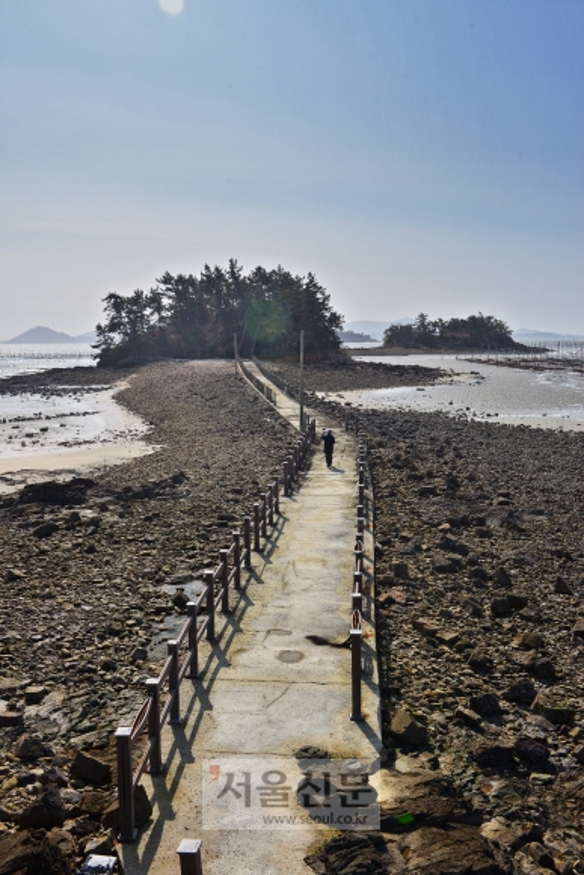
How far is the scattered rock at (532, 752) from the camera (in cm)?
774.6
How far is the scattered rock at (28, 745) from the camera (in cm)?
773.4
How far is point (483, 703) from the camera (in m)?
8.781
